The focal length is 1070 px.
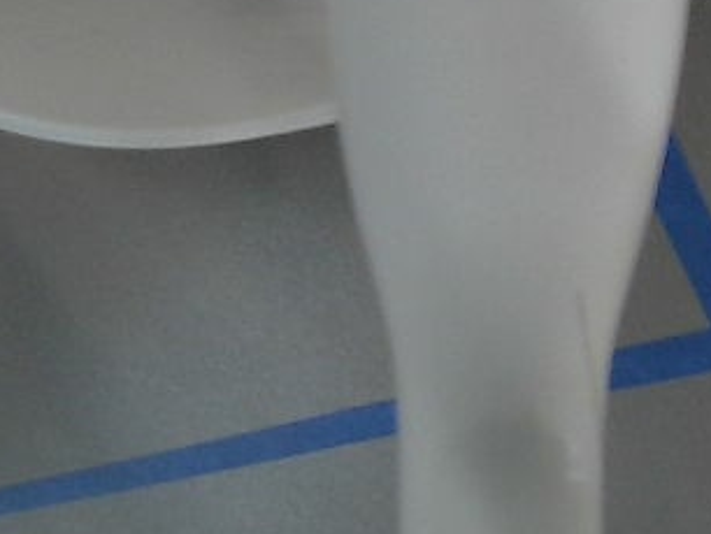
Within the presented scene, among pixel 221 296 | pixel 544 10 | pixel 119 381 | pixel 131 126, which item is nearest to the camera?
pixel 544 10

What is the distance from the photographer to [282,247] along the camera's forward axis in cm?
25.5

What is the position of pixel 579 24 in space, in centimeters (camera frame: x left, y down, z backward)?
(-2.8, -3.0, -12.9)

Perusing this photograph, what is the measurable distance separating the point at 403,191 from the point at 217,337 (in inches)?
6.10

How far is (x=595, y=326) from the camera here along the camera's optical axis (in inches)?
5.29

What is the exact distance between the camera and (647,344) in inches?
8.97

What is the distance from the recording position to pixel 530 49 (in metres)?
0.13

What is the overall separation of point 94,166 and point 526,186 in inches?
6.36

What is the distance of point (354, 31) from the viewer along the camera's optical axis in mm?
134

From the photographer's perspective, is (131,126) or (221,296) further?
(221,296)

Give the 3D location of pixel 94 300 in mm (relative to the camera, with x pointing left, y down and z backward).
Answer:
(70, 9, -292)

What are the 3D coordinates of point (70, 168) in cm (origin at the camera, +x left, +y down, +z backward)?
(7.1, -2.5, -27.0)

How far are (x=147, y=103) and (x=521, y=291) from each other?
0.08 meters

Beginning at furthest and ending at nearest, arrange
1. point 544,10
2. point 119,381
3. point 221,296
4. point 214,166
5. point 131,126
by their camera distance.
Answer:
point 119,381 > point 221,296 > point 214,166 > point 131,126 > point 544,10

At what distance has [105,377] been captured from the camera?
0.31 meters

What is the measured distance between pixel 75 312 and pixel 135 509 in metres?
0.07

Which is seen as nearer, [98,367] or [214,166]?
[214,166]

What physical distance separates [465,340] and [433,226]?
0.01 m

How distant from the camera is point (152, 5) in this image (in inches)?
7.99

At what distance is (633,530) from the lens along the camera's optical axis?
257 mm

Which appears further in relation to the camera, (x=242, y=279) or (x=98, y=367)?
(x=98, y=367)

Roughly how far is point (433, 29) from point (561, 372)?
0.146 ft

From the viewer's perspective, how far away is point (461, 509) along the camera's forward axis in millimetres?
131
